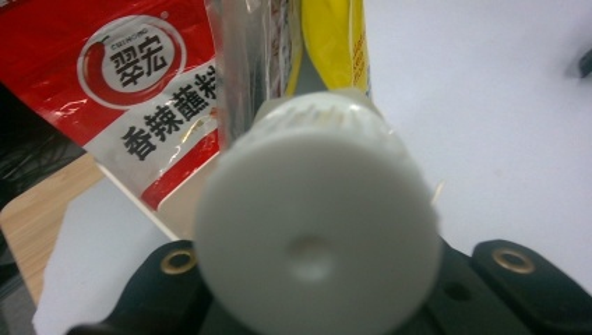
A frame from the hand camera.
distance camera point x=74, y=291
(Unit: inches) 10.4
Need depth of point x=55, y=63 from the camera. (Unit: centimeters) 20.6
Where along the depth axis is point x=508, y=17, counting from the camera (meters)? 0.467
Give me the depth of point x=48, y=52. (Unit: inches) 7.9
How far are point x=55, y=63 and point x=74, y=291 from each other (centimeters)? 19.2
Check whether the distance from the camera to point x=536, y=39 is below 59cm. Yes.
